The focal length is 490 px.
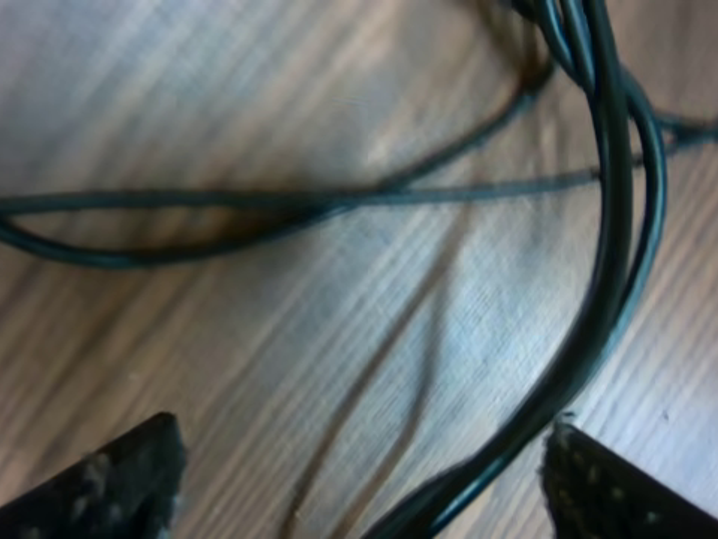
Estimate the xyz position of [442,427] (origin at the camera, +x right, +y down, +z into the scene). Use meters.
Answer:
(0.029, 0.056, 0.171)

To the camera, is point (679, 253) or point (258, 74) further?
point (679, 253)

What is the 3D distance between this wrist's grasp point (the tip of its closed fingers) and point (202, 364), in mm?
67

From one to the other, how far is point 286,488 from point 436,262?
0.293 feet

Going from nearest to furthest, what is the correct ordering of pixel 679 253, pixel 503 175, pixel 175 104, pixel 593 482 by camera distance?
pixel 593 482 < pixel 175 104 < pixel 503 175 < pixel 679 253

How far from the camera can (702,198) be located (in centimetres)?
17.5

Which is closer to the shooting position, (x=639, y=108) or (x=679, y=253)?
(x=639, y=108)

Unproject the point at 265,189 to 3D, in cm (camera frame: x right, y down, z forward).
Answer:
(-2.6, -2.2, 13.4)

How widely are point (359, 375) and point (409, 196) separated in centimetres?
5.9

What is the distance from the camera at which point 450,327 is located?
0.528ft

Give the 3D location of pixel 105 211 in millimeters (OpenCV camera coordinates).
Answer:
(-65, -15, 125)

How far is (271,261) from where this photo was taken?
0.458ft

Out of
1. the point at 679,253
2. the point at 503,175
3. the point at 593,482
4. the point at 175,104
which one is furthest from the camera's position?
the point at 679,253

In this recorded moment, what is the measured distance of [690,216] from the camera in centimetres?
17.5

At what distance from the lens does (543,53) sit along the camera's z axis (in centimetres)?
14.4

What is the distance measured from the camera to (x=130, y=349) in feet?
0.446

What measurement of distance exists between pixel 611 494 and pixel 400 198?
0.096 meters

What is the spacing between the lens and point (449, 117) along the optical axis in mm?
142

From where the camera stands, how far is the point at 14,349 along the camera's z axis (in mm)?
128

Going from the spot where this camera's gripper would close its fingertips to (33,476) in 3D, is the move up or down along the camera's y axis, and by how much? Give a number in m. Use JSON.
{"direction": "down", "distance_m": 0.025}

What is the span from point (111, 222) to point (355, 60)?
0.077 m

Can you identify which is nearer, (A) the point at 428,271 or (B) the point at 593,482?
(B) the point at 593,482

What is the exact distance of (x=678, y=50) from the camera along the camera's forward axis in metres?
0.156

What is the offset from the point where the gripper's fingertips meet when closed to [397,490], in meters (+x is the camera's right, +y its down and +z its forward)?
(0.013, 0.045, 0.078)

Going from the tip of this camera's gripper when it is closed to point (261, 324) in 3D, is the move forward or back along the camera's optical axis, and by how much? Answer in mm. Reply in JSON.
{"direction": "forward", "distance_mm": 49}

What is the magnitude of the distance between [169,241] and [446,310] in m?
0.087

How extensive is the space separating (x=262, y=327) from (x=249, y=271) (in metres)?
0.017
